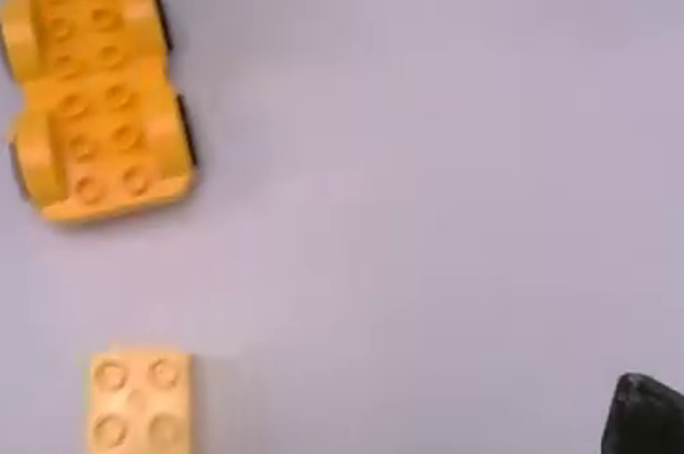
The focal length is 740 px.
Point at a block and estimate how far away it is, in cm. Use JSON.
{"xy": [141, 430], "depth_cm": 22.0}
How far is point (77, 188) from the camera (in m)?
0.244
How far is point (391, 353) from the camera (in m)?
0.243
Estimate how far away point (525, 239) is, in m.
0.256
